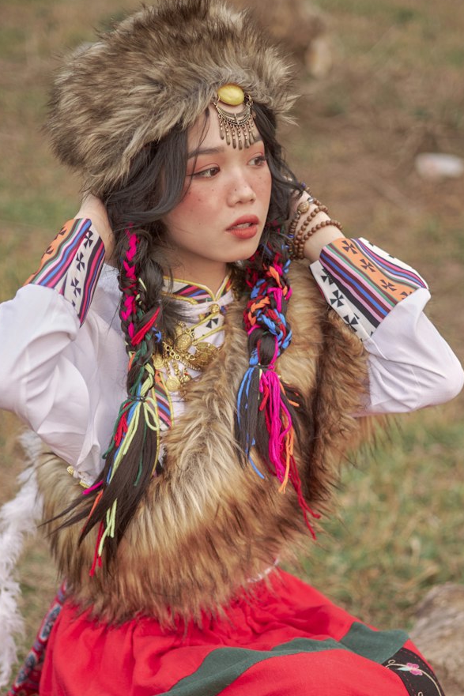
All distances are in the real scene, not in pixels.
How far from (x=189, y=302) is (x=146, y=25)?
602 millimetres

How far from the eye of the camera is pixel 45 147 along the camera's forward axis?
25.3 ft

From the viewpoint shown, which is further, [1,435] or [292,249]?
[1,435]

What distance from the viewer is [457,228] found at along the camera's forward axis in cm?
661

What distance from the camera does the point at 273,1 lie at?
26.3ft

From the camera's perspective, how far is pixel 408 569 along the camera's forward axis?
356cm

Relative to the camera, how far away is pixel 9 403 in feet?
6.31

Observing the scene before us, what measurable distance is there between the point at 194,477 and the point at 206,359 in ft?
0.99

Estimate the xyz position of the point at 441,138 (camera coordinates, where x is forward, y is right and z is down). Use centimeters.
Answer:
(816, 176, -175)

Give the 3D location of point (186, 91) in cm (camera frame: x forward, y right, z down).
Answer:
(204, -10, -53)

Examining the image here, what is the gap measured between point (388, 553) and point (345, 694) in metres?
1.82

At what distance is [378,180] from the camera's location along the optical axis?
7384 mm

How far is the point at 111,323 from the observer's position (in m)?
2.24

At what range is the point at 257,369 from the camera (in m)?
2.16

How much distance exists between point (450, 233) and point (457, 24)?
4953mm

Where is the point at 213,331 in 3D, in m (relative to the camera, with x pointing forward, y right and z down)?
(2.27, -0.04, -0.04)

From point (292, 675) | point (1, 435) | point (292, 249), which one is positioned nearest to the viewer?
point (292, 675)

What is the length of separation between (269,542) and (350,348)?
0.50 meters

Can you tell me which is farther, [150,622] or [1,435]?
[1,435]

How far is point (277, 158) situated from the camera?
90.5 inches

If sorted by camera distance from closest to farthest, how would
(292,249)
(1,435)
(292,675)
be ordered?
1. (292,675)
2. (292,249)
3. (1,435)

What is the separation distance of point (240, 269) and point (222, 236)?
0.22m
